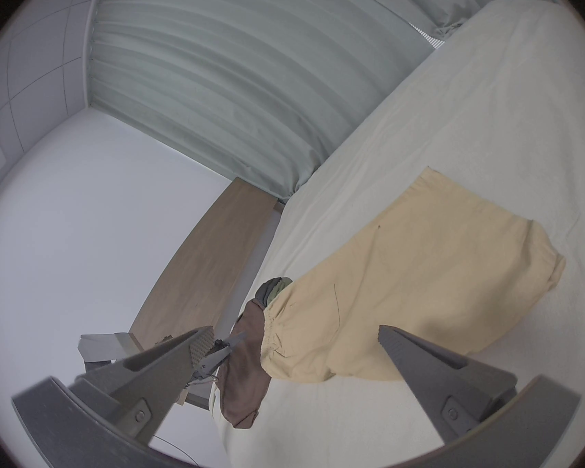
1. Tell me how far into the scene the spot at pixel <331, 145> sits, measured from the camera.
41.3 in.
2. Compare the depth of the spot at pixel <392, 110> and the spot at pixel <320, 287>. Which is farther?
The spot at pixel <392, 110>.
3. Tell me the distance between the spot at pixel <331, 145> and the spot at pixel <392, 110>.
20.4 in.
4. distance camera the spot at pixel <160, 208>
41.6 in.
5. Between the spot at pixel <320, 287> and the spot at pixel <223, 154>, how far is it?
51.4 in.
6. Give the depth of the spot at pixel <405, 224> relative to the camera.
9.9 in.
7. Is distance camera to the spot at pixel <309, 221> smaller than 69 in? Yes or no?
Yes.
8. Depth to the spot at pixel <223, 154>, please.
49.9 in.
